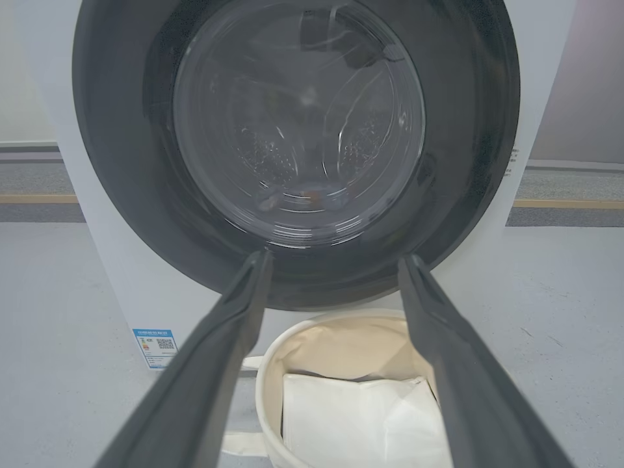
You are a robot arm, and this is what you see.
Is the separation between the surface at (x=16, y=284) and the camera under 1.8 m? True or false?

true

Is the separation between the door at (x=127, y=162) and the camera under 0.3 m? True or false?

false

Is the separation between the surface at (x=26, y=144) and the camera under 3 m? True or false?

true

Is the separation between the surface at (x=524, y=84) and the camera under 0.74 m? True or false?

true

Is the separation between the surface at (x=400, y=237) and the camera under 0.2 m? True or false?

false

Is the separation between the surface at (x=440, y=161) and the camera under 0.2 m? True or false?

false

